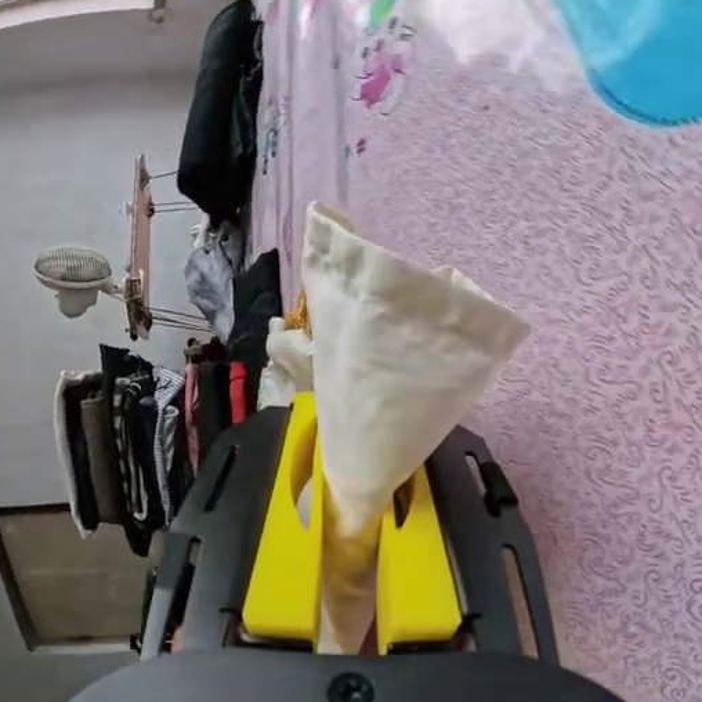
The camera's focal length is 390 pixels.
### Say which is nearer to the lens: pixel [25, 466] or pixel [553, 572].
pixel [553, 572]

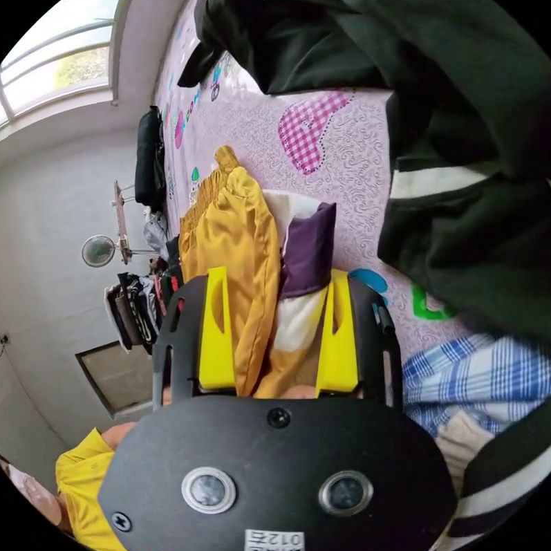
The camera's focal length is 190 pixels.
### Say which is nearer to the lens: pixel [422, 334] or pixel [161, 132].
pixel [422, 334]

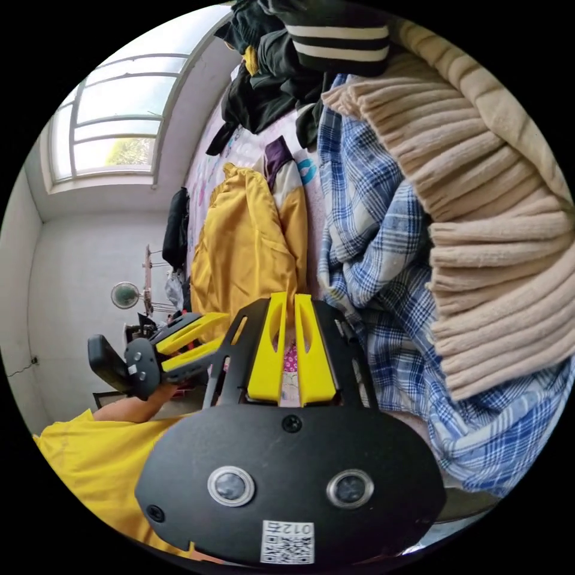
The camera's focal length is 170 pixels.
### Say which is nearer to the lens: pixel [247, 431] or pixel [376, 345].
pixel [247, 431]

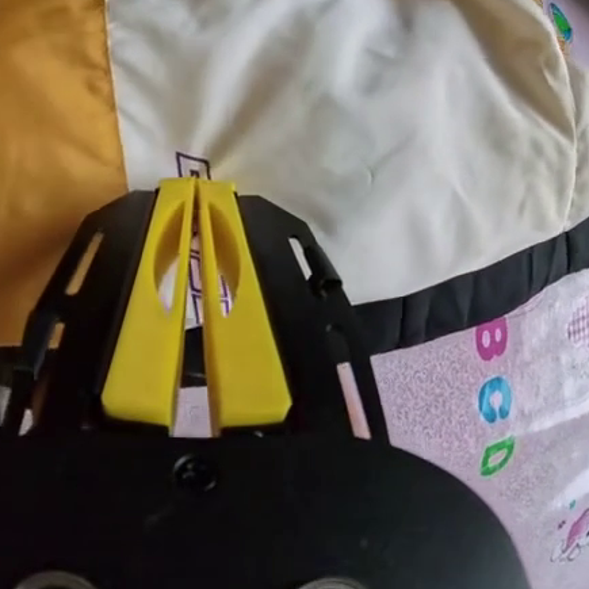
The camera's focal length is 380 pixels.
### Say which is nearer to the lens: pixel [255, 416] or pixel [490, 328].
pixel [255, 416]

